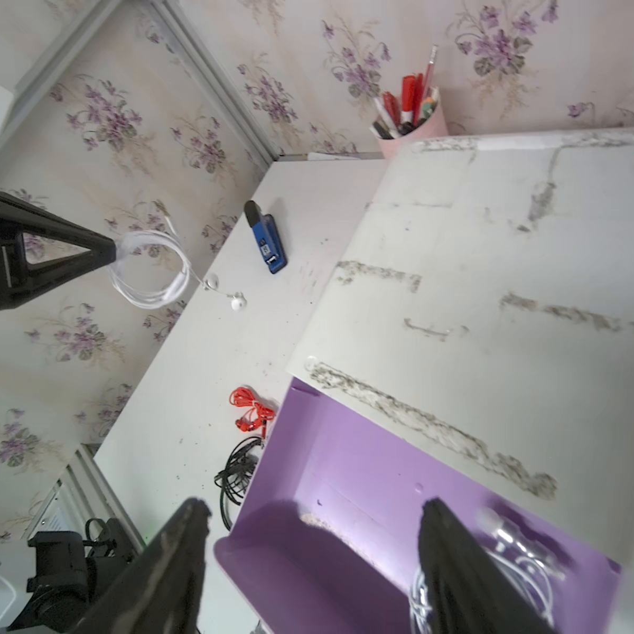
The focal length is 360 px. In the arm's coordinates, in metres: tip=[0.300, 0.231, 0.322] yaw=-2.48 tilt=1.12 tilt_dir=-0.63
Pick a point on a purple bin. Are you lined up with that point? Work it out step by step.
Purple bin: at (318, 553)
Where the gripper would land if it went straight down: (411, 540)
Offset right in the picture ~ -0.093 m
Offset up in the picture ~ -0.002 m
Picture right, in the arm's axes = (cos(yaw), sin(yaw)) = (cos(-2.48), sin(-2.48)) = (-0.789, -0.614)
Picture up, in the arm's axes = (-sin(yaw), cos(yaw)) = (0.614, -0.789)
Move = offset right * picture right + offset up * picture up = -0.093 * (-0.789, -0.614) + (-0.002) * (0.614, -0.789) = (0.072, 0.059) m
Target = tip + move = (0.300, 0.231) + (0.072, 0.059) = (0.372, 0.290) m
Length of the move = sqrt(0.072**2 + 0.059**2) = 0.093 m
Lined up (within 0.02 m)? 0.093 >= 0.02, so no
